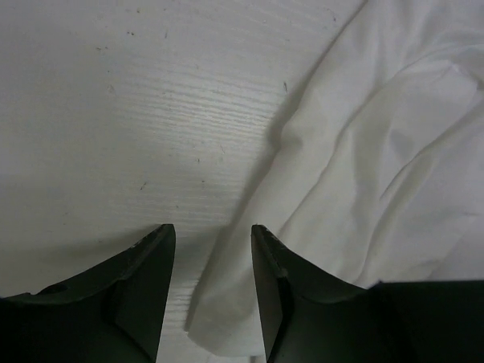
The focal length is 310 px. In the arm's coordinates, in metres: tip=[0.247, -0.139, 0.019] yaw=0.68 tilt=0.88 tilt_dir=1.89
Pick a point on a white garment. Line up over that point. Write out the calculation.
White garment: at (370, 190)
Where the gripper would land: (203, 228)
Offset right in the image ~ 0.112 m
Offset up in the image ~ 0.016 m
Image right, in the arm's axes = (cos(yaw), sin(yaw)) = (cos(0.68), sin(0.68)) = (0.778, 0.629)
Image up, in the arm's axes = (-sin(yaw), cos(yaw)) = (-0.629, 0.778)
Move = offset right * image right + offset up * image up = 0.112 * (0.778, 0.629) + 0.016 * (-0.629, 0.778) = (0.077, 0.083) m
Goal = tip + move = (0.247, -0.139) + (0.077, 0.083) = (0.324, -0.056) m
Length of the move = sqrt(0.077**2 + 0.083**2) = 0.113 m
Lined up to begin with (within 0.02 m)? 0.113 >= 0.02, so no
